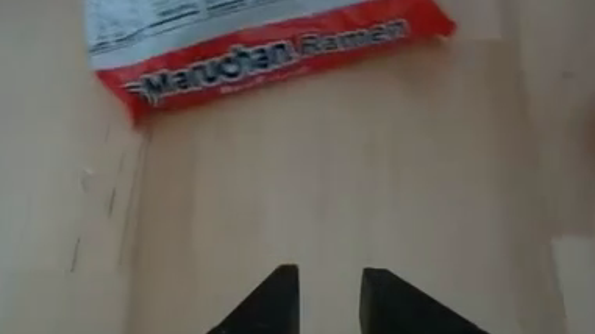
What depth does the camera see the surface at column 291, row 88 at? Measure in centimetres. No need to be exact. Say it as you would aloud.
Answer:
Nineteen centimetres
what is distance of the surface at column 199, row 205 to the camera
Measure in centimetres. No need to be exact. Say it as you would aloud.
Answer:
Seventeen centimetres
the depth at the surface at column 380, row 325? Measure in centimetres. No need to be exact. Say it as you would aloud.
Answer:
Nine centimetres
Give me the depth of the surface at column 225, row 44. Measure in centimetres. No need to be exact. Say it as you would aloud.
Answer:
Eighteen centimetres
